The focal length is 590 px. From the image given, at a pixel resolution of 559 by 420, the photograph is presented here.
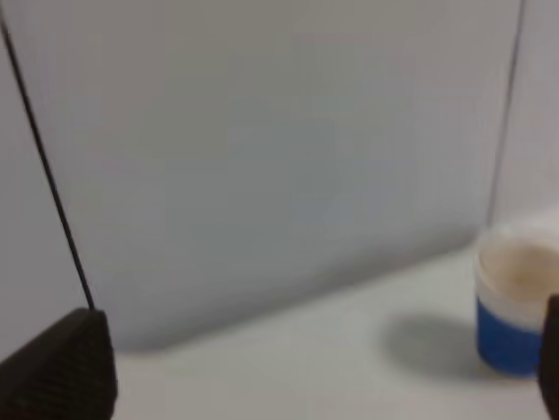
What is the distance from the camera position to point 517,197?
0.675 m

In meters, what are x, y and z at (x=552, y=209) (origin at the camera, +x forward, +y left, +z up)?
(0.722, -0.333, 0.001)

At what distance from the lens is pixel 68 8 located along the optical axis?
0.388m

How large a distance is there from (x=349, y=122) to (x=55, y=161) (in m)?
0.242

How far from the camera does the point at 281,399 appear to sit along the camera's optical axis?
0.461 meters

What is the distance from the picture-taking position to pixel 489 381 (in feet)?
1.541

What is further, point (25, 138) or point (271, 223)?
point (271, 223)

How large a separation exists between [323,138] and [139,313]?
0.219 m

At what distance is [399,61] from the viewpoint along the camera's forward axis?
1.693ft

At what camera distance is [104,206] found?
46.2cm

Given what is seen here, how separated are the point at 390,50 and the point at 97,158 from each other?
25.6 cm

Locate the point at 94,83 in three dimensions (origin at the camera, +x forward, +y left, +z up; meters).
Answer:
(0.415, 0.126, 0.087)

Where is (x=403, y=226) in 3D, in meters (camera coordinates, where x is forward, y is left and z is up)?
(0.610, -0.127, -0.017)

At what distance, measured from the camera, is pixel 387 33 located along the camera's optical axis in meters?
0.498

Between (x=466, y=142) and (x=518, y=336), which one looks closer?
(x=518, y=336)

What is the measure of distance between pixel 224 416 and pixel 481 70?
15.14 inches

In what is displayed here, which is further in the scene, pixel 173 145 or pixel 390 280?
pixel 390 280

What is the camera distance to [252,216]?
0.523m

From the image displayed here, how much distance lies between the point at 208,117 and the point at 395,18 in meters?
0.177

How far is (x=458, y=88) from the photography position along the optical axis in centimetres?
55.8

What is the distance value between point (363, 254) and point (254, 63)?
238mm
